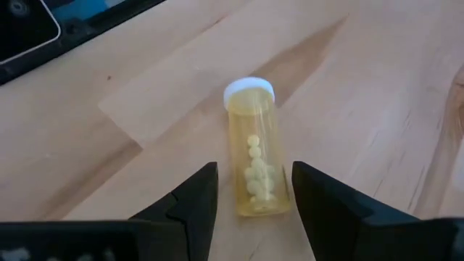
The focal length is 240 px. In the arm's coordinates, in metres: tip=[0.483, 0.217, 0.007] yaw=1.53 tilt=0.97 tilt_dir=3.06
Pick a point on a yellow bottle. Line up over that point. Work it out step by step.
Yellow bottle: pixel (256, 152)
Going straight down, the gripper lands at: (258, 172)
Offset right in the picture ≈ 0.000 m
Offset up in the picture ≈ 0.010 m
Picture right, in the arm's axes = (cos(yaw), sin(yaw)) = (cos(1.53), sin(1.53)) = (0.041, 0.999)
Picture up, in the arm's axes = (-sin(yaw), cos(yaw)) = (-0.999, 0.041)
Move = offset right × picture right + offset up × picture up = 0.000 × (0.041, 0.999) + 0.010 × (-0.999, 0.041) = (-0.010, 0.000) m
Goal = tip + move = (0.483, 0.217) + (-0.010, 0.000) = (0.473, 0.217) m
Distance to move = √((-0.010)² + 0.000²) = 0.010 m
Already lined up (within 0.02 m)? 0.010 < 0.02, so yes
